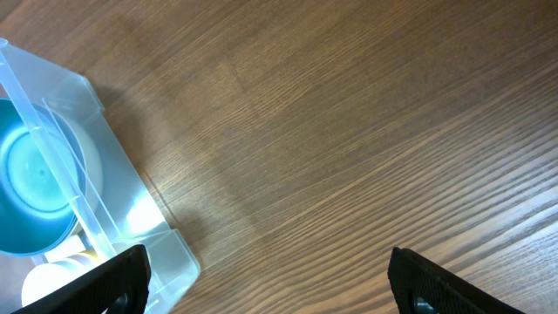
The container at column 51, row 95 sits 0.357 m from the gripper's fingertips.
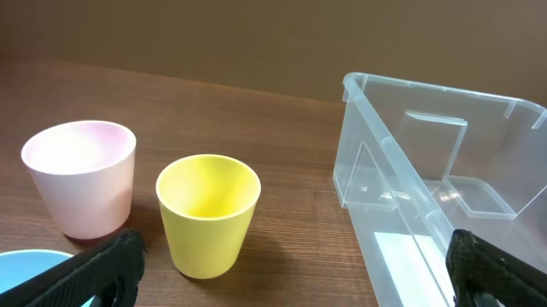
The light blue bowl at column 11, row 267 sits 0.217 m from the gripper's fingertips.
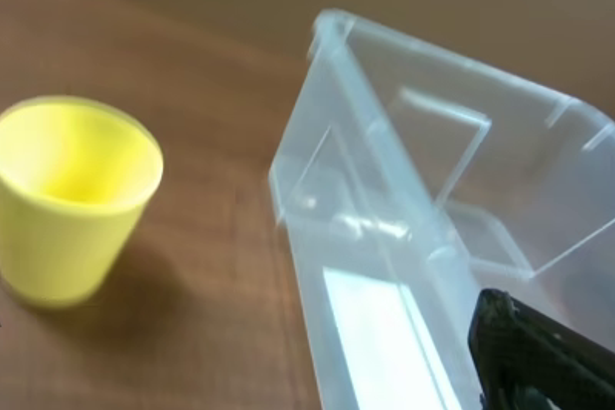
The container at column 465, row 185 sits 0.415 m from the gripper's fingertips.
